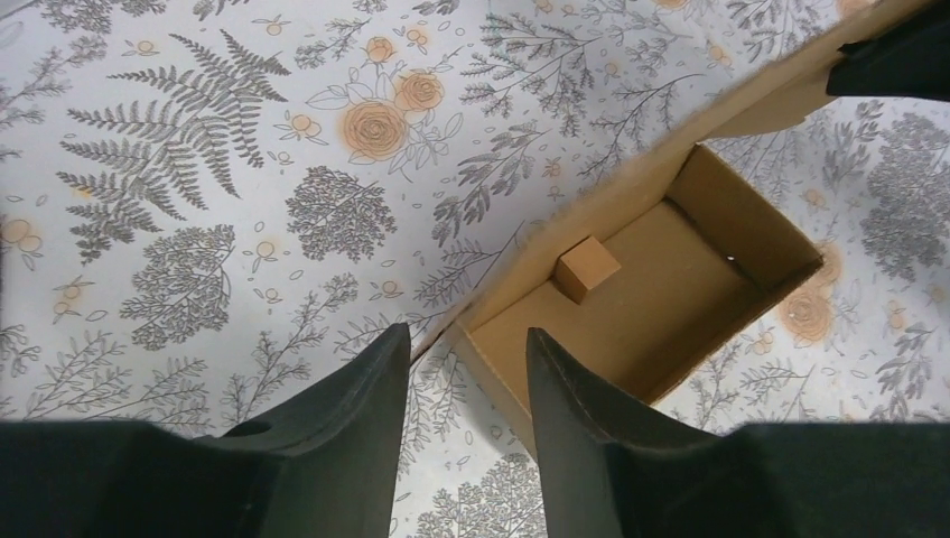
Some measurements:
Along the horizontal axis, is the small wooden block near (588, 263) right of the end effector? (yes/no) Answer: Yes
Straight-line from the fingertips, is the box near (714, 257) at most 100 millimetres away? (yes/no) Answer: No
